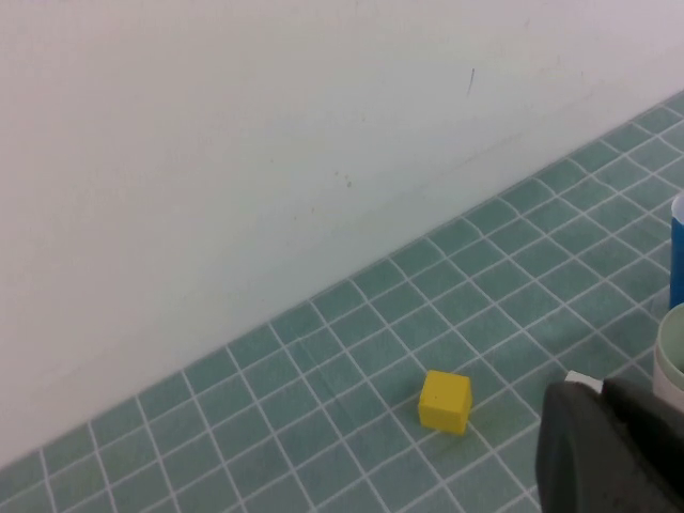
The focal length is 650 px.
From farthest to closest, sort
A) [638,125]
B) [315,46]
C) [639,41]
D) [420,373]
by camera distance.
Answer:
[638,125], [639,41], [420,373], [315,46]

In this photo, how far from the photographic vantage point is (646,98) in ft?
2.569

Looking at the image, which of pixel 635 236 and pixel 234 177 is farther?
pixel 635 236

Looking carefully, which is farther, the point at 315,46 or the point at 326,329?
the point at 326,329

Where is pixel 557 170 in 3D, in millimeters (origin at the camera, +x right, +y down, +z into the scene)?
(245, -107, 753)

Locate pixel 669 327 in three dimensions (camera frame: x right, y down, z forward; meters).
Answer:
(0.231, 0.046, 0.467)

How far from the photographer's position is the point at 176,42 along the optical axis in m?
0.465

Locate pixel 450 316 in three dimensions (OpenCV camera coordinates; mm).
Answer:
(103, 52, 632)

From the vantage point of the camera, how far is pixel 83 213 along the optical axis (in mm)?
506

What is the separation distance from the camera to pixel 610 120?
77.3 cm

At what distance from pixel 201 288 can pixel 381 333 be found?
17.7 cm

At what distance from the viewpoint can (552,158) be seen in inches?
29.91

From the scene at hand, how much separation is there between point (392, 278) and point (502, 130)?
19.6 cm

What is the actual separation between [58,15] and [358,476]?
15.82 inches

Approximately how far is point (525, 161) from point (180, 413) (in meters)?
0.458

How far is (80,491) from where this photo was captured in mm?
577

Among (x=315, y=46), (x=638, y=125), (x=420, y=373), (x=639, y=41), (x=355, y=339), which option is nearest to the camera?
(x=315, y=46)

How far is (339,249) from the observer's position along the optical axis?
67.0 cm

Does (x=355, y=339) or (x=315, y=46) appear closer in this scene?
(x=315, y=46)

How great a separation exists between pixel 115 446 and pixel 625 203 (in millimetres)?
565

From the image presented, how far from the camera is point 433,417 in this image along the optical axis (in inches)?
21.07

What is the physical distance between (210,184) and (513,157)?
1.158 ft

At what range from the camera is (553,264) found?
2.143ft
